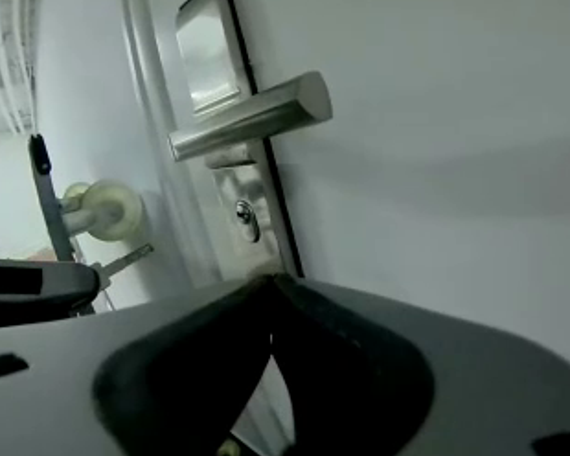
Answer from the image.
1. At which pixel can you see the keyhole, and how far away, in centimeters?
[243, 210], 23.4 centimeters
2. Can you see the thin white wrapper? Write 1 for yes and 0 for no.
0
